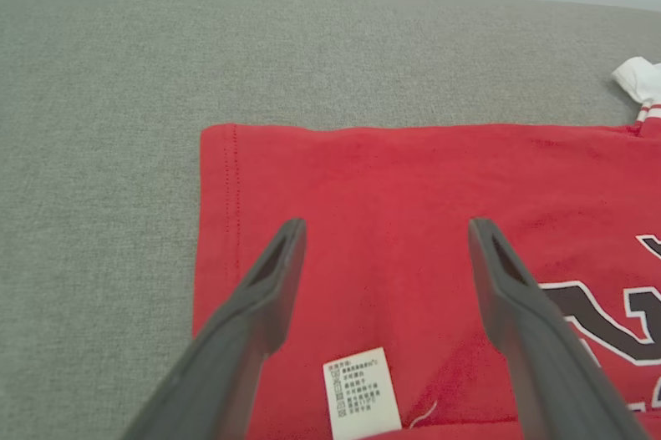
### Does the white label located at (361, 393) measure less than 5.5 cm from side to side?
Yes

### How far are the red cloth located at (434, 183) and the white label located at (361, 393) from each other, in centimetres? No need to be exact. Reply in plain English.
Estimated: 11 cm.

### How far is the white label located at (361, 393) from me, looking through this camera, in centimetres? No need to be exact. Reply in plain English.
It's roughly 16 cm from the lens.

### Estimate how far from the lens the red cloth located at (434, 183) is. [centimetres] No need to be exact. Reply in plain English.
22 cm from the camera.

